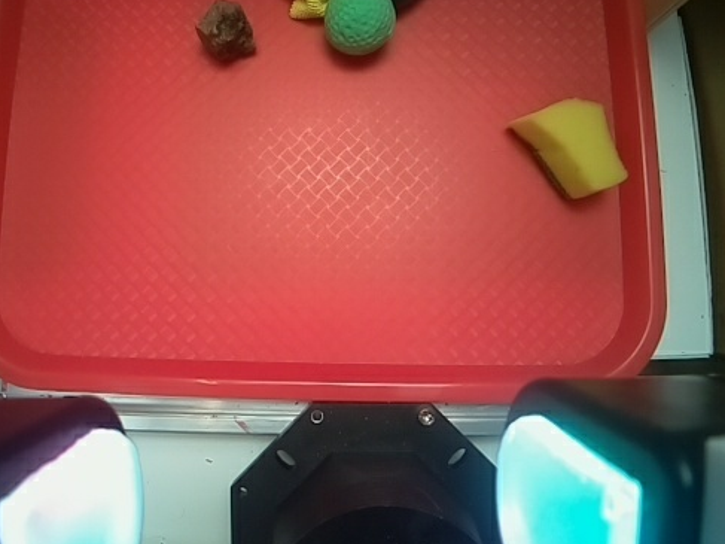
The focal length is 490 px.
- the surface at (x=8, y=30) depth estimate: 27.3 cm
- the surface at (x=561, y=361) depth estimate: 29.9 cm
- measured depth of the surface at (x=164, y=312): 27.9 cm
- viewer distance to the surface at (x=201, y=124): 28.7 cm
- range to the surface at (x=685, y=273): 31.5 cm
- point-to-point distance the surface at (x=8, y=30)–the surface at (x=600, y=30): 38.2 cm
